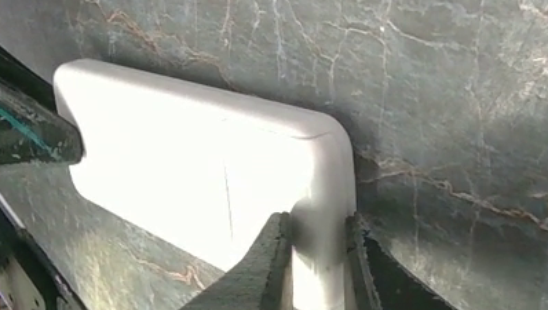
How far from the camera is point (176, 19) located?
0.618 ft

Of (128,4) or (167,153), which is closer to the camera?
(167,153)

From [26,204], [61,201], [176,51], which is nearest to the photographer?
[176,51]

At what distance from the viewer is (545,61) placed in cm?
10.5

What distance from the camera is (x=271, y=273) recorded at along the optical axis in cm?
10.2

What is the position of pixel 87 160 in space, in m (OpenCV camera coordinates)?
(-0.068, 0.002, 0.227)

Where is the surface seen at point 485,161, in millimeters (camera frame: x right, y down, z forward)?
(44, 1, 121)

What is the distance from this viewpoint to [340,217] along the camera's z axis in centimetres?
14.6

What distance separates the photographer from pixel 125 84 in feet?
0.63

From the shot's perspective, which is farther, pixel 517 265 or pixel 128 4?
pixel 128 4

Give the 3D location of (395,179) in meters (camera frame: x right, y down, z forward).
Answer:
(0.029, 0.006, 0.141)

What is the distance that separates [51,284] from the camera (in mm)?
370

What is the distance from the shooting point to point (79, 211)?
0.30 m

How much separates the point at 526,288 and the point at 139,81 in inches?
5.07

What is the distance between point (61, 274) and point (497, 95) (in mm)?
308

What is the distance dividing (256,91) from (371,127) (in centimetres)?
4.1

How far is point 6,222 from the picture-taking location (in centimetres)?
39.8

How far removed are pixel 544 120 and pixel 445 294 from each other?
0.05 metres

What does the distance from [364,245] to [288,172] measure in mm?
36

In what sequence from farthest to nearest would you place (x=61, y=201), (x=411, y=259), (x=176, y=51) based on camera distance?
1. (x=61, y=201)
2. (x=176, y=51)
3. (x=411, y=259)

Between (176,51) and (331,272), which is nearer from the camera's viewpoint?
(331,272)

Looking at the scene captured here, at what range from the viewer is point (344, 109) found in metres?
0.15
